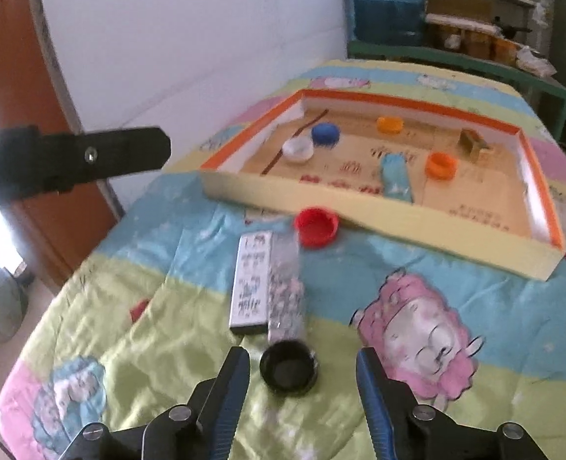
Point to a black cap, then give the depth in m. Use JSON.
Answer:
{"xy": [288, 369], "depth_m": 0.141}

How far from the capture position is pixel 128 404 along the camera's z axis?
0.144 m

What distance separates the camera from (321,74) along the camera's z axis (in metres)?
0.594

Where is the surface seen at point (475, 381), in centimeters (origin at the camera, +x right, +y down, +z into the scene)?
(10.3, 7.8, 12.4)

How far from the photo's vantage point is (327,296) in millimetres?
182

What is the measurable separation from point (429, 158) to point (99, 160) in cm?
26.1

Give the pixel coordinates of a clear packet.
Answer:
(286, 290)

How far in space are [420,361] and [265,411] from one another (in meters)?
0.087

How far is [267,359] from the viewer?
0.476 feet

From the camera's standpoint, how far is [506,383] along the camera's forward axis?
0.117 m

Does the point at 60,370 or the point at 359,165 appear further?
the point at 359,165

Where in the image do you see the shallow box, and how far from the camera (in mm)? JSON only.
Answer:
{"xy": [360, 211], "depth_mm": 207}

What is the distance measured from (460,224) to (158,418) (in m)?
0.191

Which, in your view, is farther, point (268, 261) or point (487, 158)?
point (487, 158)

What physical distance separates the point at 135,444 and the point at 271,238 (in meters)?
0.164

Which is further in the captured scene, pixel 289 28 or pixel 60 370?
pixel 289 28

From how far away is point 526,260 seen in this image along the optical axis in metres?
0.157

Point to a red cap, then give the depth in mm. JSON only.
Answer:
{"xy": [317, 226], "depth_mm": 219}

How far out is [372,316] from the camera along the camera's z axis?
0.546 ft

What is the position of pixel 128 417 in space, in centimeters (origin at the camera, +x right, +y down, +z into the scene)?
(-9.5, 10.6, 13.7)

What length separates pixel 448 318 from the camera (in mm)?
155
